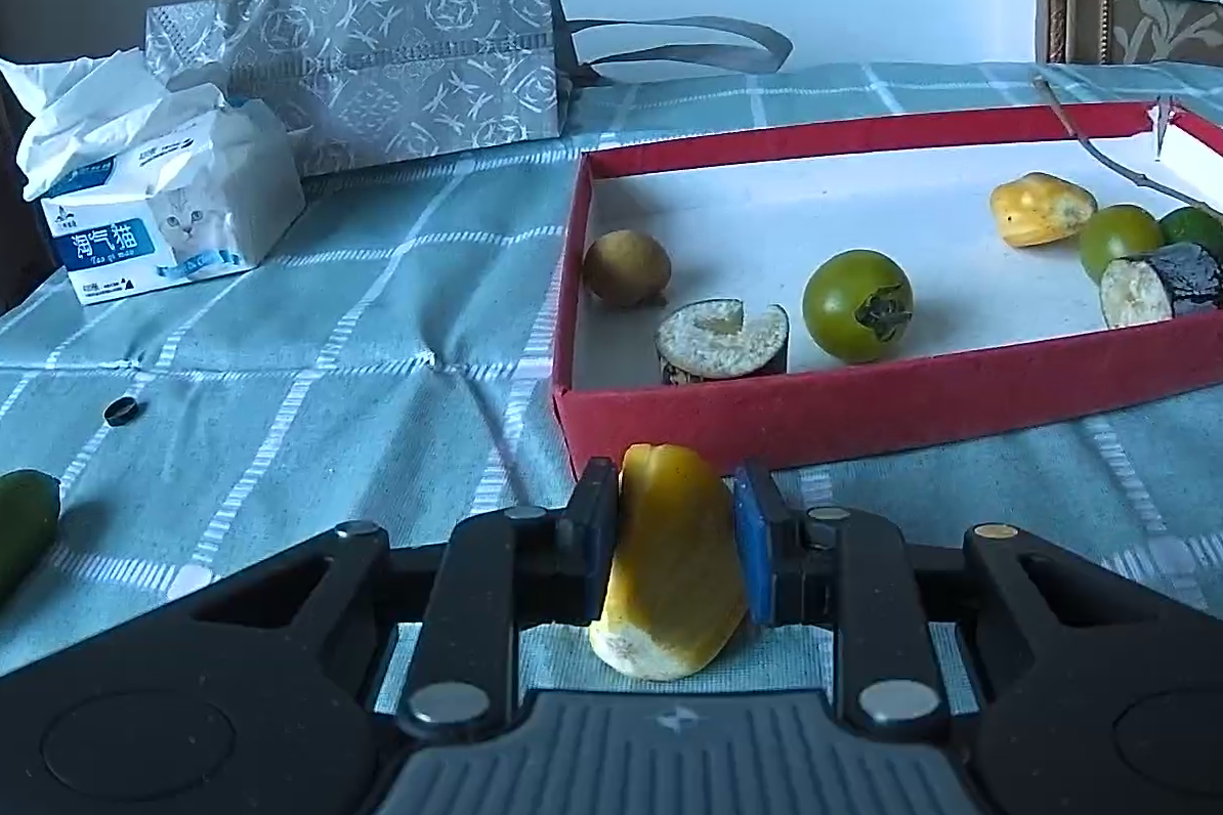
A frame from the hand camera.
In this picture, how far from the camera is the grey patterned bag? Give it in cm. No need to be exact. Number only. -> 44
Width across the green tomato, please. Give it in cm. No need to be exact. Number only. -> 3
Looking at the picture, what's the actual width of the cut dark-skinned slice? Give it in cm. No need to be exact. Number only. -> 3
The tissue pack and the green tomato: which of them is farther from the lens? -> tissue pack
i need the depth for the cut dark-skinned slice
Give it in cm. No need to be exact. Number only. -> 20
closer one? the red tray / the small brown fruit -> red tray
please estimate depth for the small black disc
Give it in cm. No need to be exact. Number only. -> 25
